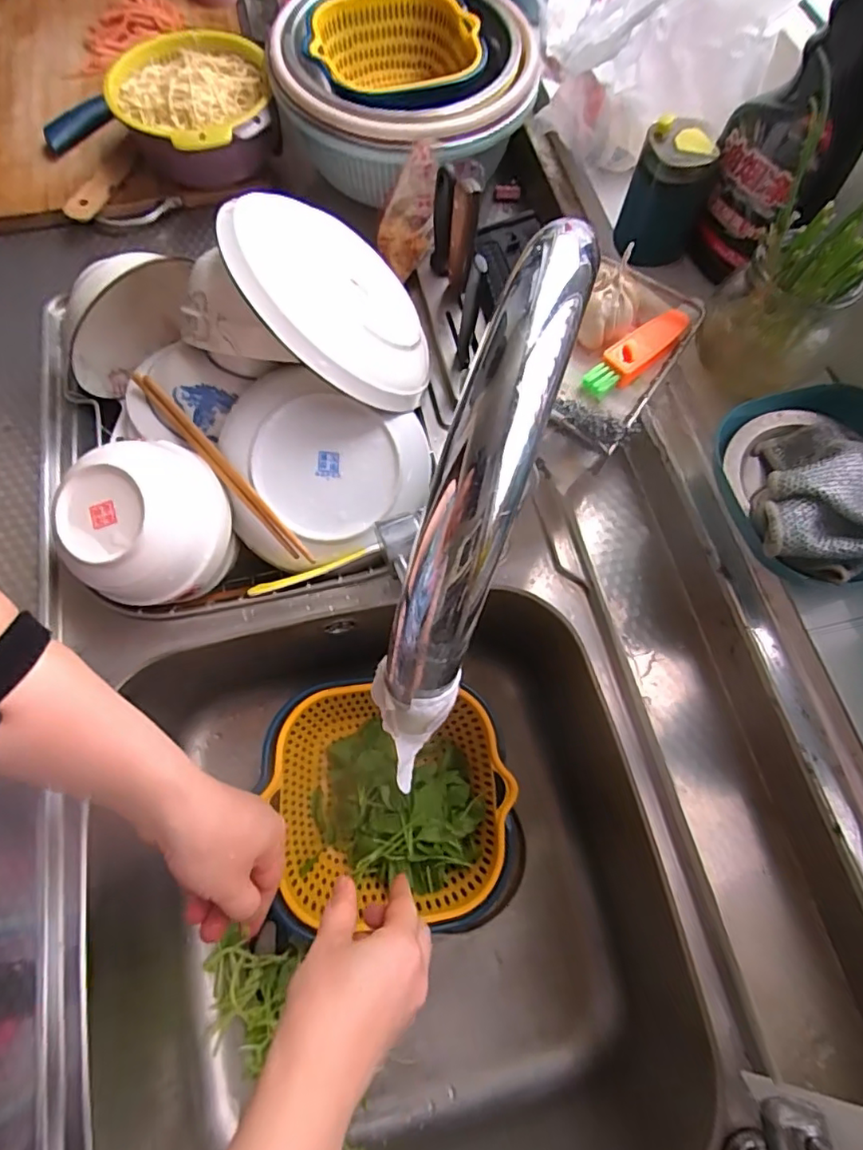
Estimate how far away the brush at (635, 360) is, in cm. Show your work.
Edges: (585, 394), (684, 311)
Actual size across the view ~ 9.3 cm
Size in pixels = sqrt((684 - 585)**2 + (394 - 311)**2) = 129 px
Focal length ~ 570 px
Distance = focal length * actual size / size in pixels = 570 * 9.3 / 129 = 41.1 cm
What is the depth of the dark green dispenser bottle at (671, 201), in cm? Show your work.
Edges: (695, 119), (640, 268)
Actual size across the view ~ 12.7 cm
Size in pixels = sqrt((695 - 640)**2 + (268 - 119)**2) = 159 px
Distance = focal length * actual size / size in pixels = 570 * 12.7 / 159 = 45.5 cm
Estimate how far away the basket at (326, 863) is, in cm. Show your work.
Edges: (262, 797), (518, 797)
Actual size across the view ~ 23.2 cm
Size in pixels = 518 - 262 = 256 px
Distance = focal length * actual size / size in pixels = 570 * 23.2 / 256 = 51.7 cm
